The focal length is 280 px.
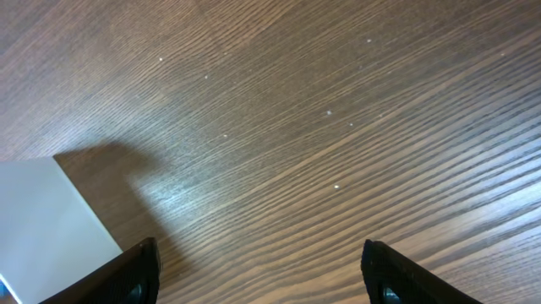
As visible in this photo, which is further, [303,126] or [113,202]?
[113,202]

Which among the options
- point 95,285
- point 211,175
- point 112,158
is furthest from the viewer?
point 112,158

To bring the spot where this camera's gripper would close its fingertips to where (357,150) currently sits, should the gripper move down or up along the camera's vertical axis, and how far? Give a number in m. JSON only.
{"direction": "up", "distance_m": 0.035}

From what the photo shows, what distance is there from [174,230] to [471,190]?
0.284 m

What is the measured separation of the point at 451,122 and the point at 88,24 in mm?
360

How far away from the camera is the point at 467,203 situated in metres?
0.232

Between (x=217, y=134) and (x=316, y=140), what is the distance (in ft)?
0.313

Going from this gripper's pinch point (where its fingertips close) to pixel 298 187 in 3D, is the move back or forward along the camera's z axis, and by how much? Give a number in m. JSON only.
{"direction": "forward", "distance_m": 0.165}

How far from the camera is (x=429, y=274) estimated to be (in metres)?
0.067

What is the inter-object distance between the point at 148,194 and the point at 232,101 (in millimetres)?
137

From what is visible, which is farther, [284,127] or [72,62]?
[72,62]

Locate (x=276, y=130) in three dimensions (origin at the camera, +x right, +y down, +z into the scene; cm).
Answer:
(0.8, -1.9, 25.6)

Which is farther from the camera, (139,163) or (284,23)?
(139,163)

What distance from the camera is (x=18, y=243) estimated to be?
9.28 inches

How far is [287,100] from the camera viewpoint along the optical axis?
25.0cm

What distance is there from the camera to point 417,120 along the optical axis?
23.1 centimetres

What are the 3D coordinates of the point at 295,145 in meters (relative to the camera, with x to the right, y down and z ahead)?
(0.025, -0.005, 0.255)

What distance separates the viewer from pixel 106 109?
29.0 cm

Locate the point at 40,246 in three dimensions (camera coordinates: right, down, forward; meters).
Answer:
(-0.207, 0.087, 0.247)

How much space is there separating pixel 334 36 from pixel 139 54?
190 mm

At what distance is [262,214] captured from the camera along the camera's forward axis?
27.0 centimetres

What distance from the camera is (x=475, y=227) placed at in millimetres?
233

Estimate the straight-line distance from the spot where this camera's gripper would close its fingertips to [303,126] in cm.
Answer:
16.9

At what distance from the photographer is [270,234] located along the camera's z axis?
0.271m

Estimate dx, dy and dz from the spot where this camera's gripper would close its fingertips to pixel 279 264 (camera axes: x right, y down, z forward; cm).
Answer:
(1.2, 7.9, 17.9)

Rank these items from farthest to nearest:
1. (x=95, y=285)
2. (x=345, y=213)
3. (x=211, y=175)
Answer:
(x=211, y=175) → (x=345, y=213) → (x=95, y=285)

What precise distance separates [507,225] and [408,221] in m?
0.077
